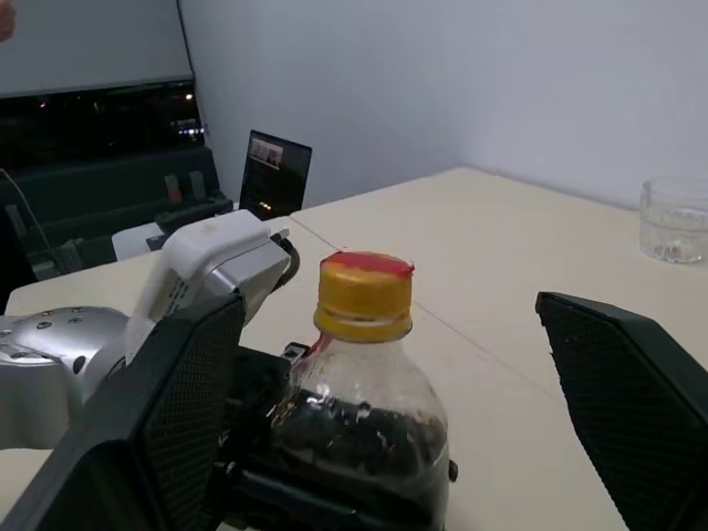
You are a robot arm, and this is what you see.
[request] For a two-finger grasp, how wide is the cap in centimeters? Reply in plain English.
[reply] My estimate is 2.6 cm.
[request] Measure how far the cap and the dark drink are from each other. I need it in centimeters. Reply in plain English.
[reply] About 4.4 cm.
